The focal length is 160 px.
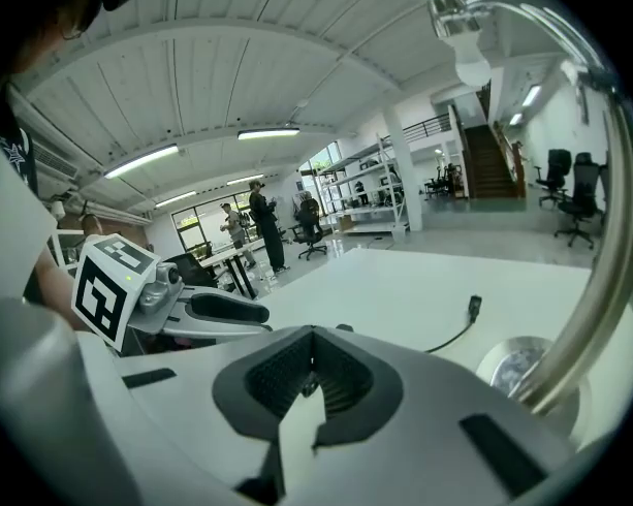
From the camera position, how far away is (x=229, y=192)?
4.713 m

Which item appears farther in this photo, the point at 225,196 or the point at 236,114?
the point at 225,196

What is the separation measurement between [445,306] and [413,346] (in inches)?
3.87

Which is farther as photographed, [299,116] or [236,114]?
[299,116]

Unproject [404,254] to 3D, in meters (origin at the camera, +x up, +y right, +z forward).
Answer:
(-0.005, 0.259, 0.426)

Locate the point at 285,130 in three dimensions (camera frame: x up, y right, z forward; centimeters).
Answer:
(216.3, -53.7, 229.5)

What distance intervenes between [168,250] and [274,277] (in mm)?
4361

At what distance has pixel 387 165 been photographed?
235.5cm

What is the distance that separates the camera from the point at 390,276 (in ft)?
1.157

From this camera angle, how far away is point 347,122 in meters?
2.932

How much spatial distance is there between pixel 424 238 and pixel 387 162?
4.916 feet

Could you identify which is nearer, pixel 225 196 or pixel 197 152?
pixel 197 152

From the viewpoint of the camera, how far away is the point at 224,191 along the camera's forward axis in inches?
182.42

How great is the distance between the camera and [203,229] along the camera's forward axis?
4557 millimetres

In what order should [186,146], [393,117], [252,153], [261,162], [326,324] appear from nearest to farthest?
[326,324] < [186,146] < [393,117] < [252,153] < [261,162]

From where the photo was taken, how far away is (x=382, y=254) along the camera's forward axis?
478 millimetres

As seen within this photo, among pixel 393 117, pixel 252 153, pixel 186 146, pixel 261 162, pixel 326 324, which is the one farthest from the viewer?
pixel 261 162

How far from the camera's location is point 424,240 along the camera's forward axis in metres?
2.301

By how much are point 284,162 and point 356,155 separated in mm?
2543

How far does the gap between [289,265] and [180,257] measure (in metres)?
2.084

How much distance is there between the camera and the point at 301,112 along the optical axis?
231.9 cm

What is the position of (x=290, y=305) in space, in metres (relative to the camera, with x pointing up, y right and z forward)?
(-0.129, -0.063, 0.371)

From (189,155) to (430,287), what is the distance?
4.020 meters
